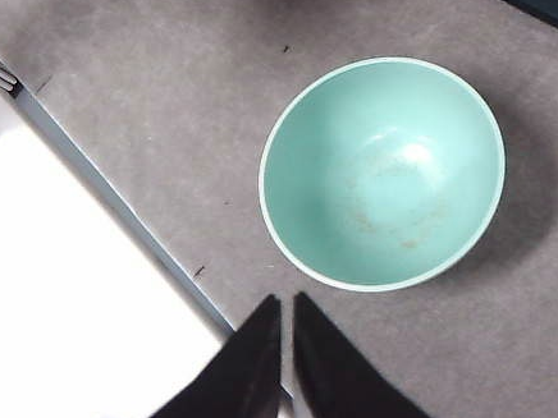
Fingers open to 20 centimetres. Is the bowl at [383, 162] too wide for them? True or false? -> false
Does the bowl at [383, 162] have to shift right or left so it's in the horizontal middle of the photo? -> left
